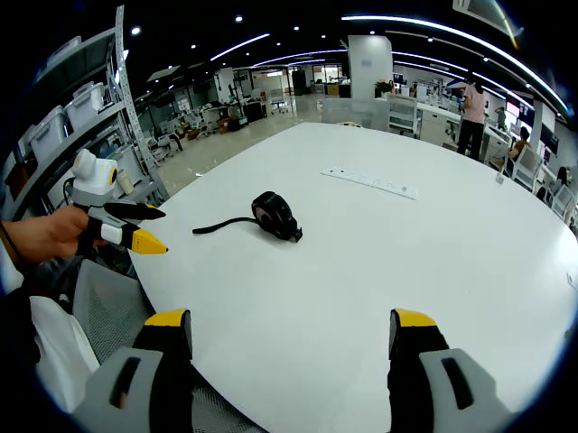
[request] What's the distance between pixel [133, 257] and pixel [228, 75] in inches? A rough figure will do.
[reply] 254 inches.
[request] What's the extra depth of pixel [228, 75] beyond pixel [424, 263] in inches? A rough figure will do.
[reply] 163 inches.
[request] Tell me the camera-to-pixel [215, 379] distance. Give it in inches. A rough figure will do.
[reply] 8 inches.
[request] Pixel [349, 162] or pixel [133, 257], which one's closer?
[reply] Pixel [133, 257].
